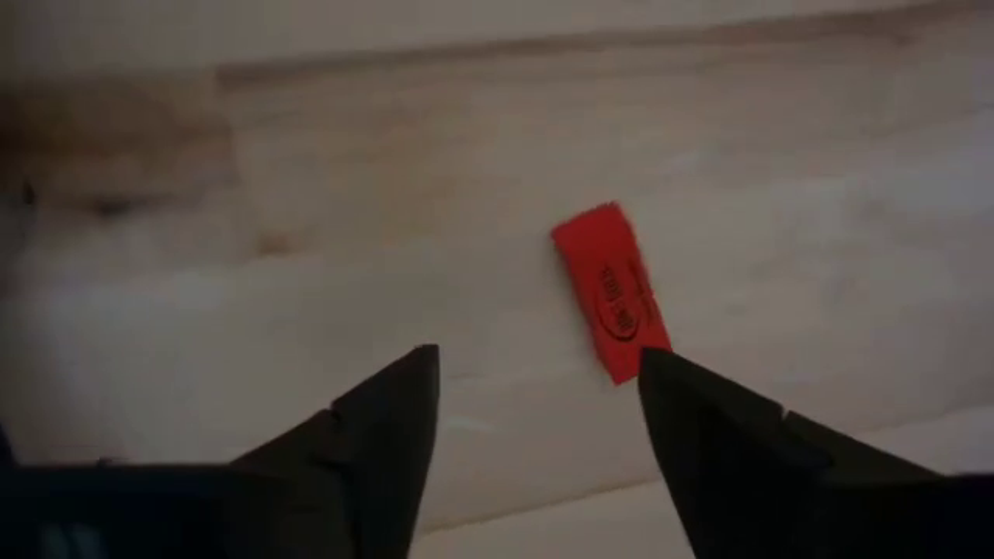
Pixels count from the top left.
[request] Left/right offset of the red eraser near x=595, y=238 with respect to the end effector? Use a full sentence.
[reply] Taken left-right from the claw, the red eraser is located 1.7 centimeters to the right.
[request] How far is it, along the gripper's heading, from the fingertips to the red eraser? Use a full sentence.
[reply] The remaining forward travel before the fingers are even with the red eraser is 4.5 centimeters.
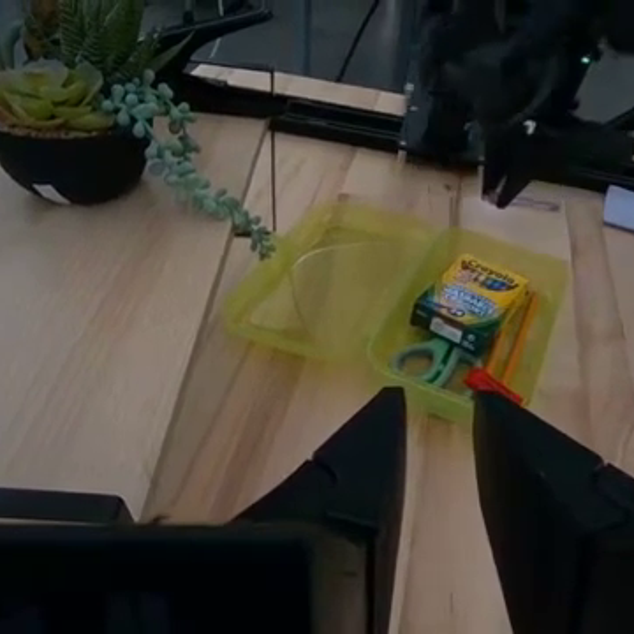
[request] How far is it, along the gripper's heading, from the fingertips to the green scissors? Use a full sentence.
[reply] The remaining forward travel before the fingers are even with the green scissors is 37.6 centimeters.
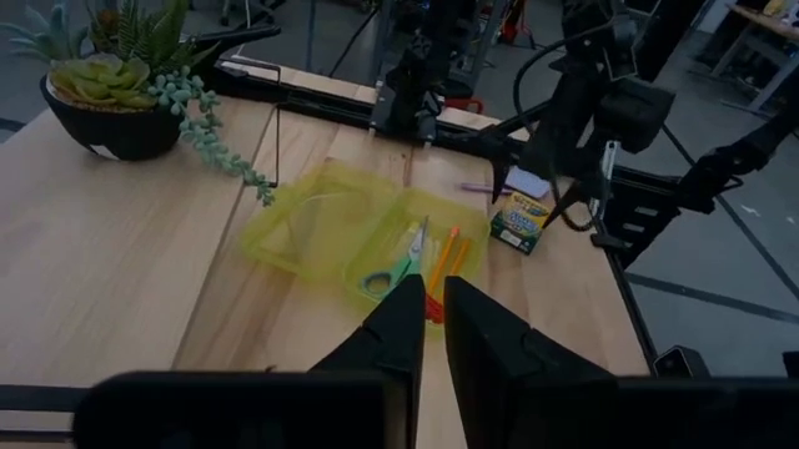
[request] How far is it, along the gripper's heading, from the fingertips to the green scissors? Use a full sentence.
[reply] The remaining forward travel before the fingers are even with the green scissors is 35.6 centimeters.
